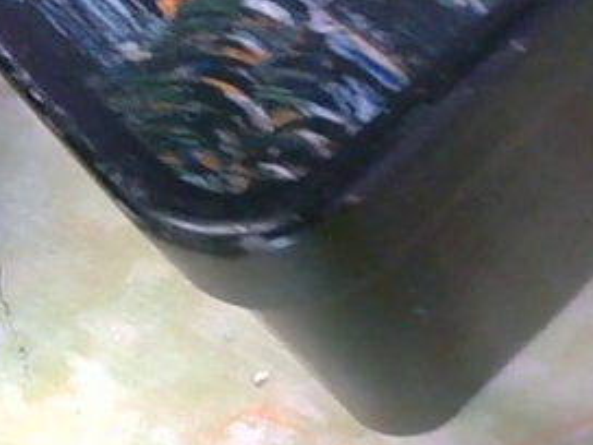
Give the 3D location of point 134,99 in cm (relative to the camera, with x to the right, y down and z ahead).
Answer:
(-1.5, -1.1, 7.7)

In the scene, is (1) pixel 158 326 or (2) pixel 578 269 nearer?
(2) pixel 578 269

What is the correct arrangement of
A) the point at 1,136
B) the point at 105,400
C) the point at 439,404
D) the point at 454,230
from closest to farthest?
the point at 454,230, the point at 439,404, the point at 105,400, the point at 1,136

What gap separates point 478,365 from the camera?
0.130 meters

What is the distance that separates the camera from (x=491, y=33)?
7.1 cm

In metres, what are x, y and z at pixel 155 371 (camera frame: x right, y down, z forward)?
(-0.026, 0.028, 0.160)

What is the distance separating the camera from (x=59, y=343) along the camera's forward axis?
0.553 ft

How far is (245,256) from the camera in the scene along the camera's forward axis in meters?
0.070

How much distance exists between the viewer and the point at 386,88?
7.1 cm

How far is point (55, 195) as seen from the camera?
0.608 feet

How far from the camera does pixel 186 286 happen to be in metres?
0.166

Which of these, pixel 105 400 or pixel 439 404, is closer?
pixel 439 404

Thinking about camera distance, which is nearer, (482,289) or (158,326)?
(482,289)

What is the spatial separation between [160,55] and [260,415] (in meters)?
0.087

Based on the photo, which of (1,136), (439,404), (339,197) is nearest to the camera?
(339,197)

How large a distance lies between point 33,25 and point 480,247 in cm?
5.6

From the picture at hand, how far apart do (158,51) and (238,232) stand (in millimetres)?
21

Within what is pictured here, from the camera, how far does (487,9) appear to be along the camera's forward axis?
0.072 metres

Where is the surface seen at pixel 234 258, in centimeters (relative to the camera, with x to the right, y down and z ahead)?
(-0.5, 0.3, 7.0)

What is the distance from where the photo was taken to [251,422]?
0.494 feet

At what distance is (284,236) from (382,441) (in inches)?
3.29
